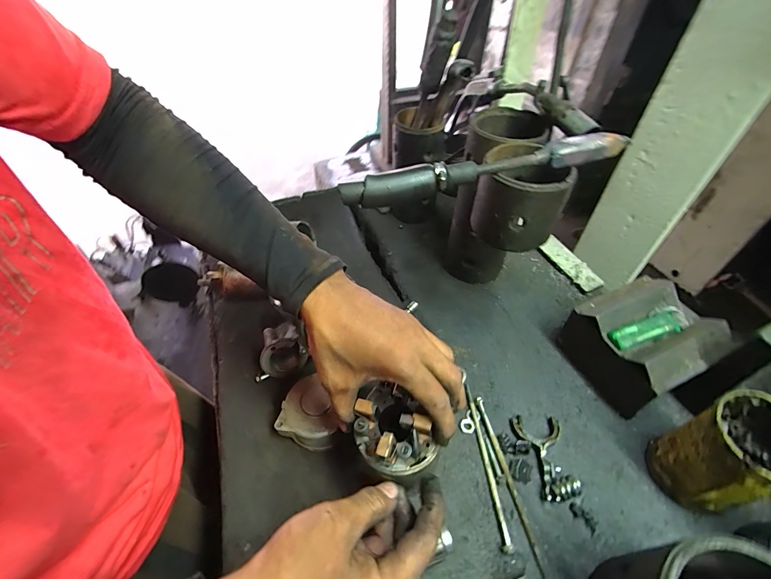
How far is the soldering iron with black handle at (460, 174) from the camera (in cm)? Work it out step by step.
Edge pixels: (341, 198), (628, 137)
Real size ≈ 27.3 cm
Apparent size = sqrt((628 - 341)^2 + (198 - 137)^2) = 293 px
Focal length ≈ 360 px
Depth = focal length * real size / apparent size = 360 * 27.3 / 293 = 33.5 cm
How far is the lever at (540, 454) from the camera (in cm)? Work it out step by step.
Edge pixels: (511, 417), (547, 499)
Real size ≈ 9.4 cm
Apparent size = sqrt((547 - 511)^2 + (499 - 417)^2) = 90 px
Depth = focal length * real size / apparent size = 360 * 9.4 / 90 = 37.6 cm
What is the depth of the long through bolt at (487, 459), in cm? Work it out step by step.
Edge pixels: (466, 385), (509, 554)
Real size ≈ 18.5 cm
Apparent size = sqrt((509 - 466)^2 + (554 - 385)^2) = 174 px
Depth = focal length * real size / apparent size = 360 * 18.5 / 174 = 38.3 cm
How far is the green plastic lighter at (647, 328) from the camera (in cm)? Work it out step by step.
Edge pixels: (608, 342), (684, 315)
Real size ≈ 8.7 cm
Apparent size = sqrt((684 - 608)^2 + (342 - 315)^2) = 81 px
Depth = focal length * real size / apparent size = 360 * 8.7 / 81 = 38.7 cm
